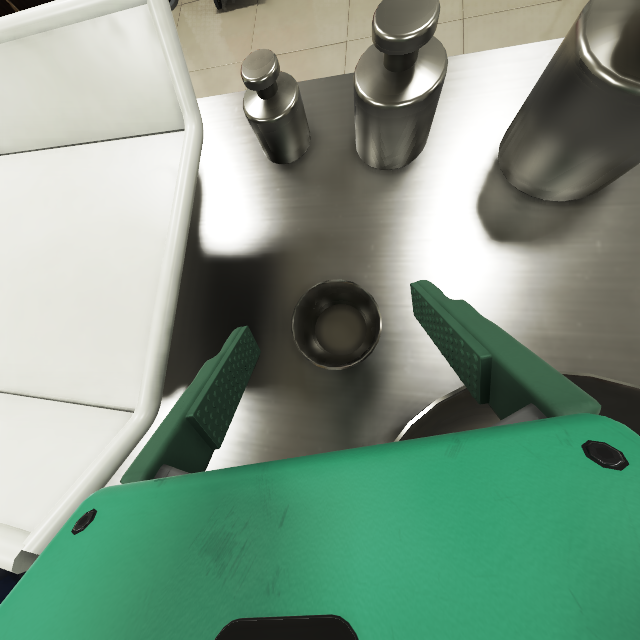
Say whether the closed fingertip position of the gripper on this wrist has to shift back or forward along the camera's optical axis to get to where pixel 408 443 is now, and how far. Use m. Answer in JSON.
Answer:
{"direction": "back", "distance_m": 0.103}

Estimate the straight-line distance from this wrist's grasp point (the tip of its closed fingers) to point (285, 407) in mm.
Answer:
109

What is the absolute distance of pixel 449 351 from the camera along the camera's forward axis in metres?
0.097

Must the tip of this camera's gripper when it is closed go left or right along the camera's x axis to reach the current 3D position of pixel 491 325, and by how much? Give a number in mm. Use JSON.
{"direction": "right", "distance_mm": 55}

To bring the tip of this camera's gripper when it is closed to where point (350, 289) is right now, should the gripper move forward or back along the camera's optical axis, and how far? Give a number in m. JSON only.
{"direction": "forward", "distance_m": 0.035}

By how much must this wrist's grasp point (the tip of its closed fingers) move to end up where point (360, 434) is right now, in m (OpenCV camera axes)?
(0.029, 0.097, 0.049)

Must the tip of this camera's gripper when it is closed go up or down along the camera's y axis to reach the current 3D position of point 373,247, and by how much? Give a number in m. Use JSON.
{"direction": "up", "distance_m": 0.068}

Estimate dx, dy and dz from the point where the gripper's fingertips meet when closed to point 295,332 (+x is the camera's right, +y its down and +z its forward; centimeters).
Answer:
(-2.4, 0.9, 3.1)

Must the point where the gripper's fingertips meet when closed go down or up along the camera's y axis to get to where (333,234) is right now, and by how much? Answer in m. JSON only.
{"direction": "up", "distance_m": 0.084}

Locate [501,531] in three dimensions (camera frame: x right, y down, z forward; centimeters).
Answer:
(2.3, 2.7, 3.0)

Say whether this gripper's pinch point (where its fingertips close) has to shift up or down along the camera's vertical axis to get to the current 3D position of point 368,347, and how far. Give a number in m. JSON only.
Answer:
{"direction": "down", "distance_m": 0.020}

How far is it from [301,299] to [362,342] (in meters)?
0.068

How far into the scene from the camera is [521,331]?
7.26 inches

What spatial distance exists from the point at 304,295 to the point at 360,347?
67 millimetres

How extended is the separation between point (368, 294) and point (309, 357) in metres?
0.063

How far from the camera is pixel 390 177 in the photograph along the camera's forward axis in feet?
0.738

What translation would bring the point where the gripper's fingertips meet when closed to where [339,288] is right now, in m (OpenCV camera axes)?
(0.010, -0.025, 0.038)

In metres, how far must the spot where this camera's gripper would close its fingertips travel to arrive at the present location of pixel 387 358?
0.083

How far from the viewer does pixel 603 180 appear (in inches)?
6.67

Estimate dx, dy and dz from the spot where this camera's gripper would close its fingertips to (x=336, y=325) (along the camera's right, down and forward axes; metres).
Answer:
(0.009, 0.005, 0.065)
